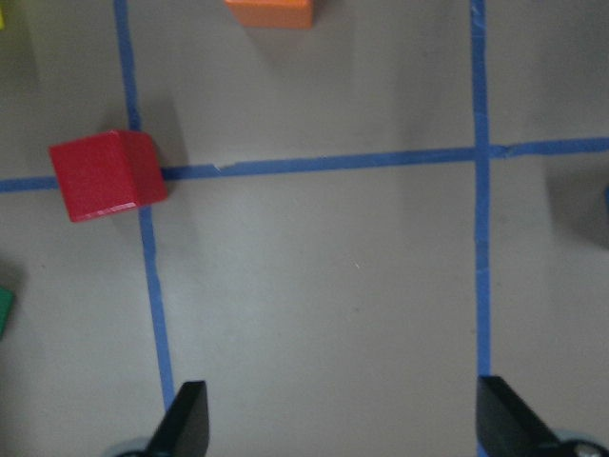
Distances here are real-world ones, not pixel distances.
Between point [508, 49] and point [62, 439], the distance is 45.4cm.
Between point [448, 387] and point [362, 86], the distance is 23.3cm.
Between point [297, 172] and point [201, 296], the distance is 12.0cm.
